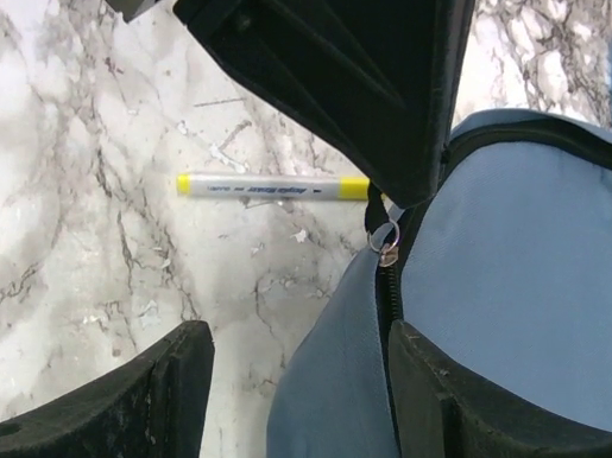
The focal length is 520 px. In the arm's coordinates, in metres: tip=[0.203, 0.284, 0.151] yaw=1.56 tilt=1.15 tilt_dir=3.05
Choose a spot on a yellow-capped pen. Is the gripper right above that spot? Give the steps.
Yellow-capped pen: at (272, 188)
Where the gripper would land: (265, 370)
Offset right in the picture ≈ 0.001 m
Offset up in the picture ≈ 0.102 m
Picture right, in the arm's axes = (cos(yaw), sin(yaw)) = (cos(1.56), sin(1.56)) = (0.011, 1.000)
Picture up, in the arm's axes = (-sin(yaw), cos(yaw)) = (-1.000, 0.011)
Move = offset right × picture right + offset up × picture up = 0.001 × (0.011, 1.000) + 0.102 × (-1.000, 0.011) = (-0.102, 0.002) m
Target = tip + move = (0.203, 0.284) + (-0.102, 0.002) = (0.101, 0.286) m
Length of the move = √((-0.102)² + 0.002²) = 0.102 m
Lined up (within 0.02 m)? 0.102 ≥ 0.02, so no
